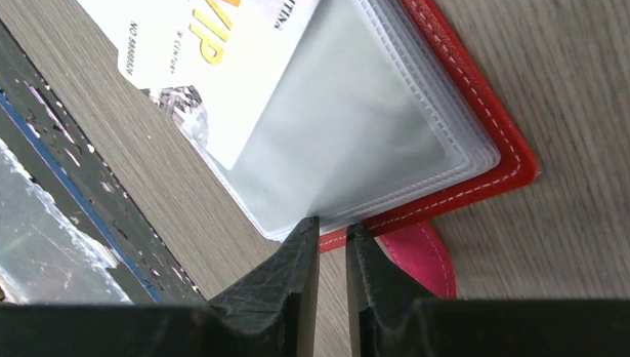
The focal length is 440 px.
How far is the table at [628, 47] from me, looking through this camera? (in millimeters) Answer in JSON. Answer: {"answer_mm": 82}
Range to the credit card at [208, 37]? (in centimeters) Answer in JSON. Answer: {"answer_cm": 12.8}
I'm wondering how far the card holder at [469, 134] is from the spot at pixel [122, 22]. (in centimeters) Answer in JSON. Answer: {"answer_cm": 11.9}
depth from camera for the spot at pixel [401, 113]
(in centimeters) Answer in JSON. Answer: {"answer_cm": 10.4}
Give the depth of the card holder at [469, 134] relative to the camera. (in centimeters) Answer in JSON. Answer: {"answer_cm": 10.1}
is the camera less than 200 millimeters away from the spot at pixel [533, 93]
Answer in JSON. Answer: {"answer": true}
